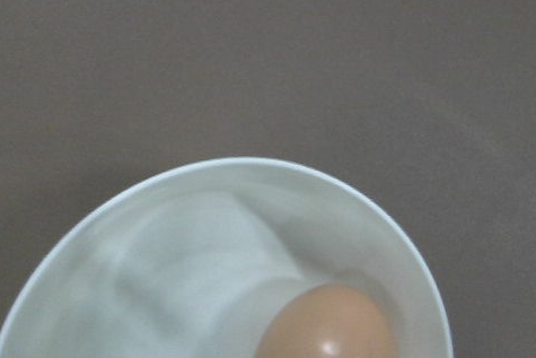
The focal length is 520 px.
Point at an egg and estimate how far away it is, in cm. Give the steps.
Position in the image: (324, 346)
Edges: (261, 338), (398, 338)
Apparent span = 398 - 261 = 137 px
True span ≈ 4.0 cm
Depth = focal length · true span / apparent span = 520 · 4.0 / 137 = 15.2 cm
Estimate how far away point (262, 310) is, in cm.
17.3
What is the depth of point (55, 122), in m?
0.170
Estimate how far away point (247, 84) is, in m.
0.182
